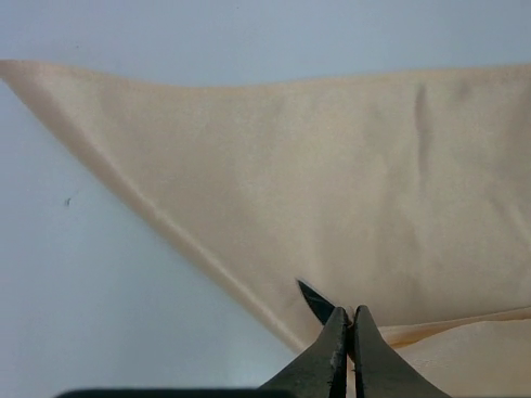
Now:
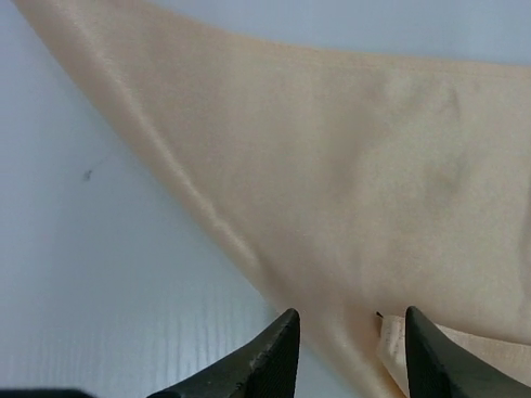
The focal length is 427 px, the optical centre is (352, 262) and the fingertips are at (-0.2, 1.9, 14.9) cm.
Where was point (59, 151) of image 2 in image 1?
[46, 188]
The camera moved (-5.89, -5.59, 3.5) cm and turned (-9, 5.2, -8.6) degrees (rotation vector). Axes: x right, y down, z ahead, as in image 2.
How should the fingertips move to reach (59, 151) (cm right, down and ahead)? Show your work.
In image 1: (46, 188)
Lens distortion: small
Corrected for the turn = (46, 188) rotated by (9, -5.2, 8.6) degrees = (-13, 53)
Disparity in y = 53 - 151 = -98 px
Pixels from centre = 53 - 262 = -209 px
Depth = (focal length * move down - pixels from centre * move ahead) / disparity = (427 * (-5.59) - (-209) * 3.5) / (-98) = (-2386.93 - (-731.5)) / (-98) = -1655.43 / (-98) = 16.9 cm
Right of the camera: about -11.8 cm
Down from the camera: about -4.5 cm
Offset = (right, down, depth) - fingertips = (-11.8, -4.5, 16.9) - (-0.2, 1.9, 14.9) = (-11.6, -6.4, 2.0) cm
Would closing now pinch that exact spot? no
